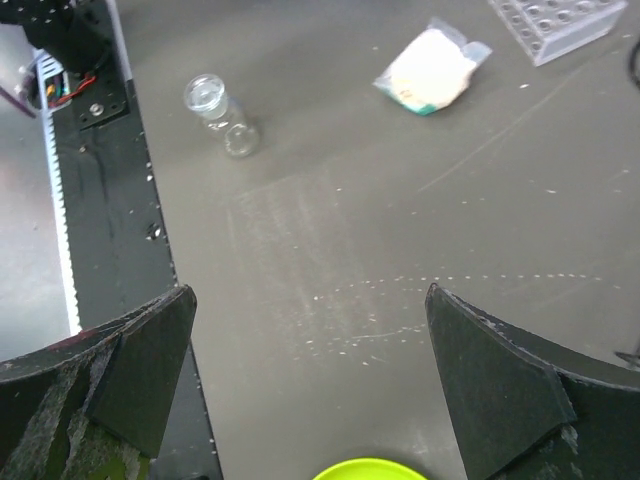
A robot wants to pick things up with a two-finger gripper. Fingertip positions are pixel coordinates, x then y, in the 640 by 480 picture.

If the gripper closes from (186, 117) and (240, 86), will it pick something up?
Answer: Yes

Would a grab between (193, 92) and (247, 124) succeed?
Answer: Yes

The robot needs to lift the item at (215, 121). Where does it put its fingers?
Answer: [[193, 130], [242, 92]]

